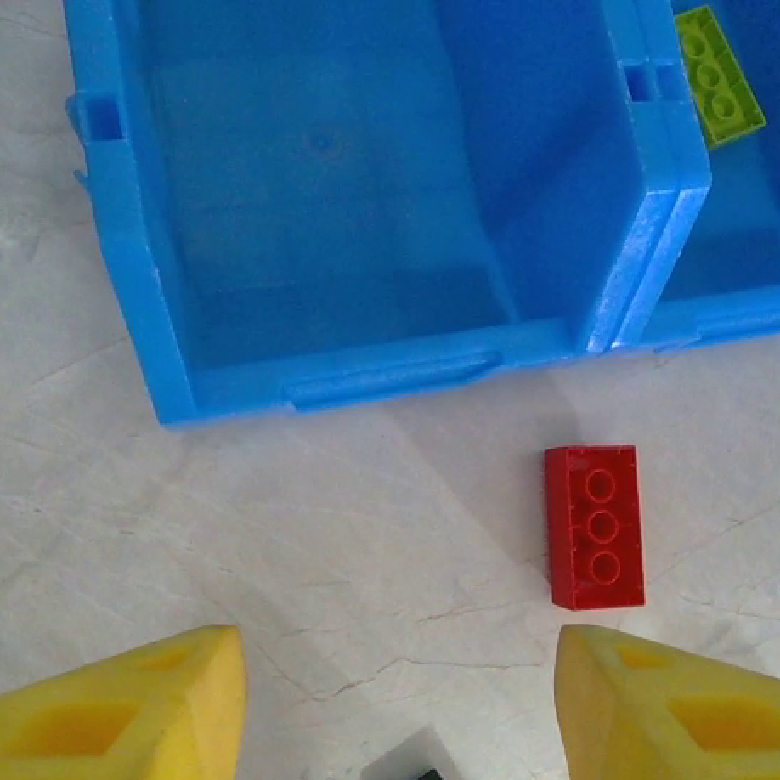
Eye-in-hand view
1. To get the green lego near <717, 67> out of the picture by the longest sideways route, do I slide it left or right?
left
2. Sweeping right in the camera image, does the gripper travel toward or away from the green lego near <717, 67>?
toward
